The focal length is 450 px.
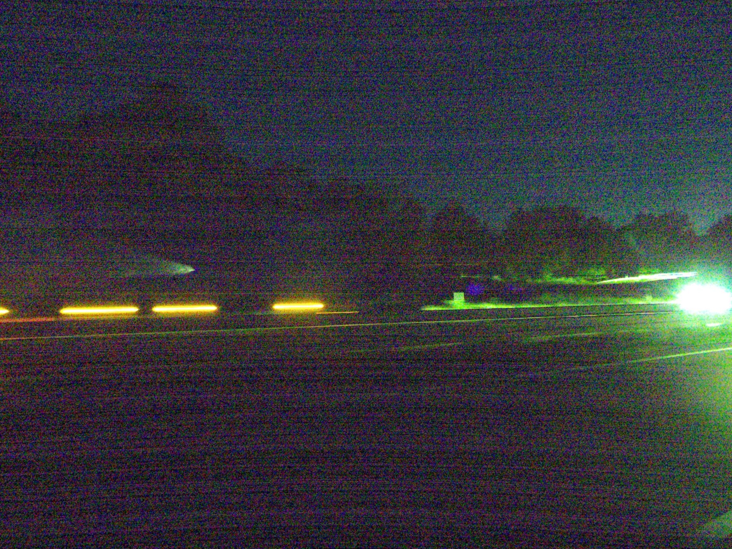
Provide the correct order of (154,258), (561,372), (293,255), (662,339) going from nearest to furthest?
1. (561,372)
2. (662,339)
3. (154,258)
4. (293,255)

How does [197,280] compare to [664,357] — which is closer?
[664,357]

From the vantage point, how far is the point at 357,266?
52.2 feet

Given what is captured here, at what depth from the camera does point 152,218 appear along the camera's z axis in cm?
1249

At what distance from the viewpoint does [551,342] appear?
9.78 metres

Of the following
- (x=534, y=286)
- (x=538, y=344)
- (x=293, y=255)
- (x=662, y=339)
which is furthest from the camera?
(x=534, y=286)

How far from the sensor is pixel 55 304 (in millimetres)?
11300

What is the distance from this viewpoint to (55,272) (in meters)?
11.3

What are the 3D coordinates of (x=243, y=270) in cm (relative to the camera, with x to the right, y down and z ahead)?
(-380, -13, 1382)

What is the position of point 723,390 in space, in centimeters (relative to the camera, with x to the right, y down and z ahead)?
(499, 155, 638)

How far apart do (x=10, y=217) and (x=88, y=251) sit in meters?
1.82

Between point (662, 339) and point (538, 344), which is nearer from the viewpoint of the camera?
point (538, 344)

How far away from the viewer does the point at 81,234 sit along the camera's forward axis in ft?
38.1

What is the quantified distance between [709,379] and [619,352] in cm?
223

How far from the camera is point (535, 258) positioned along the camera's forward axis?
7431 cm

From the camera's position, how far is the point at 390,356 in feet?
25.6

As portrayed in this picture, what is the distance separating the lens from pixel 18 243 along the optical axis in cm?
1094

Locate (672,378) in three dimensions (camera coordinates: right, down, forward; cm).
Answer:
(484, 157, 721)

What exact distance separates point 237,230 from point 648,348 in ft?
36.6

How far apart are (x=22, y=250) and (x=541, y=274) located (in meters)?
75.6

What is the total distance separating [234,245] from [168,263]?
1965 mm

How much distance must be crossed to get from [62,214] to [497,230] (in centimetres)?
5912
